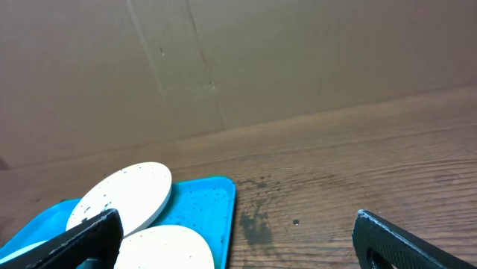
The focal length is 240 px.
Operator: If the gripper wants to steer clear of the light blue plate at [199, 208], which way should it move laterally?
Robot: right
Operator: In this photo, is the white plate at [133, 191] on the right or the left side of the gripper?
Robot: left
